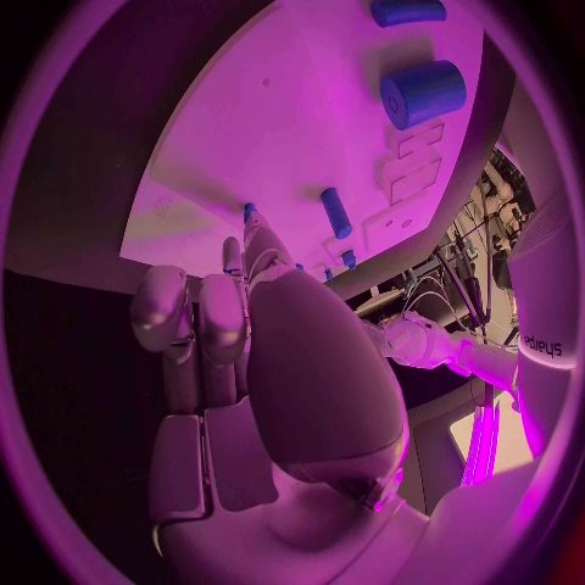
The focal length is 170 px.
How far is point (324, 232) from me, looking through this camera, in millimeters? 218 mm
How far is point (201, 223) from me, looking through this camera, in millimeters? 145 mm
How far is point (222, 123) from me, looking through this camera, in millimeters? 75 mm
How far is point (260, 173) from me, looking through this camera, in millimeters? 115 mm
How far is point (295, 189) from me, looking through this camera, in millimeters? 140 mm
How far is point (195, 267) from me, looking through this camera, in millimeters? 200 mm
